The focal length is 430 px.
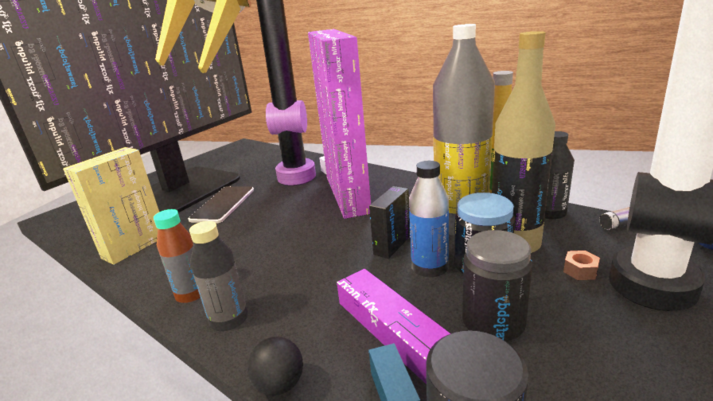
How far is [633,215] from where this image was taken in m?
0.479

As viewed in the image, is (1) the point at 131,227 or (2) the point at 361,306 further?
(1) the point at 131,227

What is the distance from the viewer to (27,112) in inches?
26.87

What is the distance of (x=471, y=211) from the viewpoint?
1.804ft

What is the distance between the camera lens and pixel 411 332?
1.498ft

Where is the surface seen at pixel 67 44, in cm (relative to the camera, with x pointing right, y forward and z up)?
(-48.3, 71.5, 26.1)

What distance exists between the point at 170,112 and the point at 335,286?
559 millimetres

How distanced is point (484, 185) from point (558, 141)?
136mm

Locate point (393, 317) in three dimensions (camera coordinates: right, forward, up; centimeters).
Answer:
(4.1, 48.0, -13.1)

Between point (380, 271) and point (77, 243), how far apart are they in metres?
0.568

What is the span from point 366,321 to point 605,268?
1.107 ft

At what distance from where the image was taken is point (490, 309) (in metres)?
0.458

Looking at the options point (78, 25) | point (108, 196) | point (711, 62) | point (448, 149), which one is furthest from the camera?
point (78, 25)

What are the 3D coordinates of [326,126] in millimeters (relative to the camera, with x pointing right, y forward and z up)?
(-55, 786, 137)

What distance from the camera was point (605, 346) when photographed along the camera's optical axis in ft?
1.514

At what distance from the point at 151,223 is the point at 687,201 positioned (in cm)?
76.8

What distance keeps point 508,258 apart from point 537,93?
23.5 cm

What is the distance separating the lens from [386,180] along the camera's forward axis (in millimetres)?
913

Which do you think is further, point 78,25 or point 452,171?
point 78,25

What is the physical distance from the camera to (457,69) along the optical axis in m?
0.588

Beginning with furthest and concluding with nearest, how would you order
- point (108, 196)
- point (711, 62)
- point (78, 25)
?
1. point (78, 25)
2. point (108, 196)
3. point (711, 62)

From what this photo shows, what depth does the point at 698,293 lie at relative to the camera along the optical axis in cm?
49.0

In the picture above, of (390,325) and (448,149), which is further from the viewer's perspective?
(448,149)
